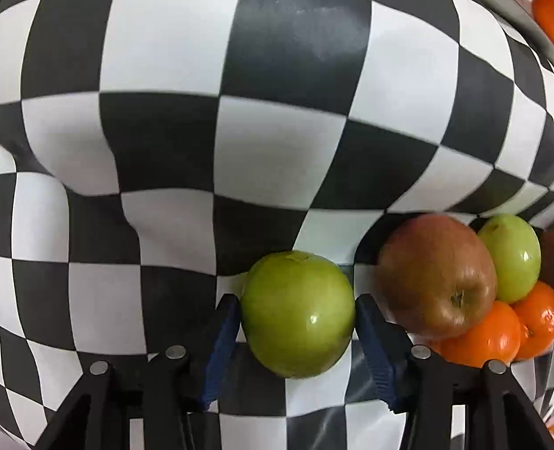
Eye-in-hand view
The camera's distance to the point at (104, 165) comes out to 8.7 centimetres.
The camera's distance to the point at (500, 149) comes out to 8.7 centimetres.
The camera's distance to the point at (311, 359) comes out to 8.8 centimetres.
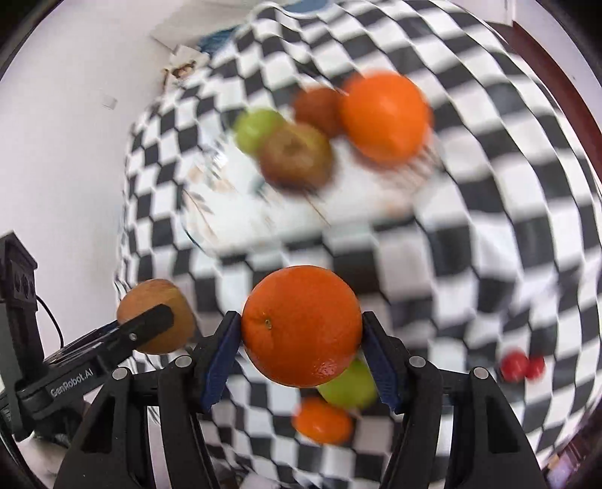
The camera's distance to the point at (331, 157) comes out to 16.9 centimetres.
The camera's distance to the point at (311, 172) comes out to 16.7 centimetres.
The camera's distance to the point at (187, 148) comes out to 27.0 centimetres.
